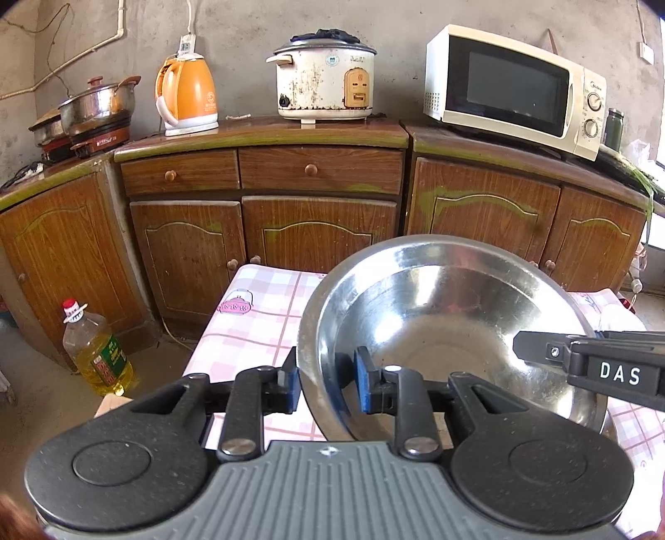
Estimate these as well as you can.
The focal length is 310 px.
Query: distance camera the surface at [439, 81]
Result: 600 mm
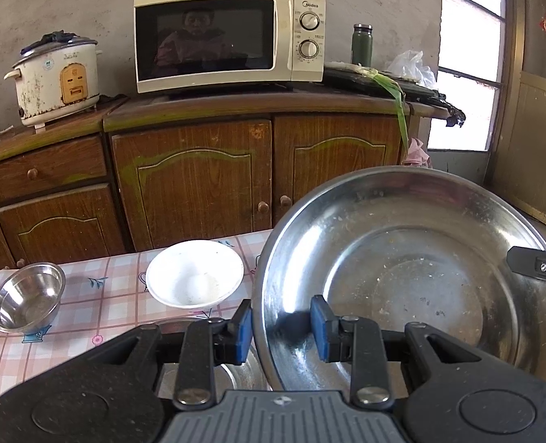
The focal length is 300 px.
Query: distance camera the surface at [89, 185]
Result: 636 mm
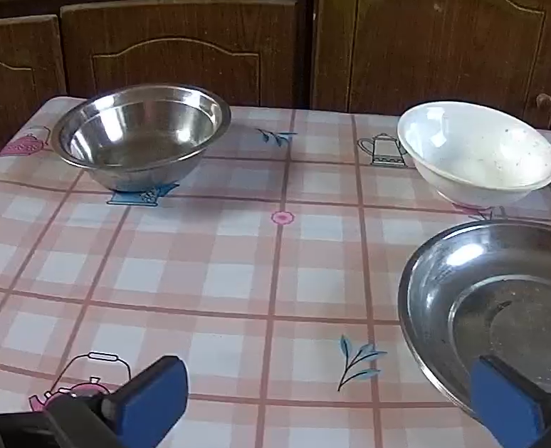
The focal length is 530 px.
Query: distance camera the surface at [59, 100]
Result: 632 mm
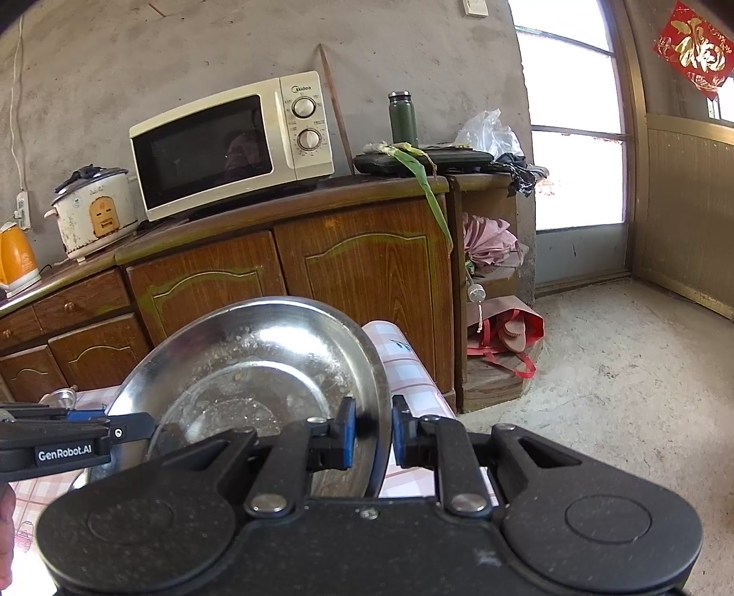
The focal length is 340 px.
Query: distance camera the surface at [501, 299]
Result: 1148 mm
